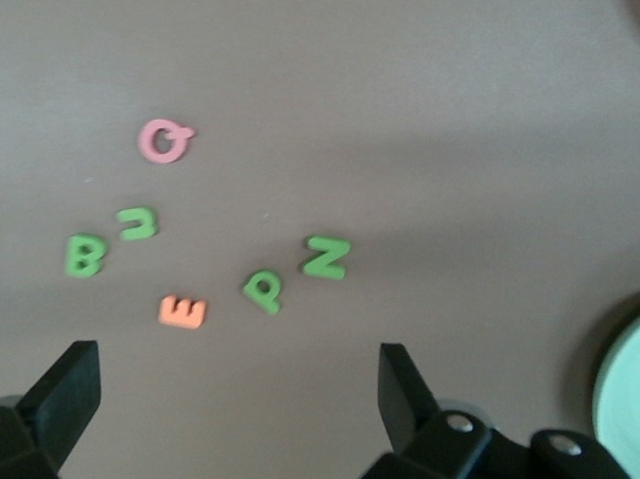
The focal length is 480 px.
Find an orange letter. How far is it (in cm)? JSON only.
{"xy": [184, 313], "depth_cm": 36.5}
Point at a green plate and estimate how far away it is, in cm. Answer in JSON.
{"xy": [624, 392], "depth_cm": 38.8}
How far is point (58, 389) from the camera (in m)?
0.122
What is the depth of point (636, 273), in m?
0.382
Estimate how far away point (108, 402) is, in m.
0.379
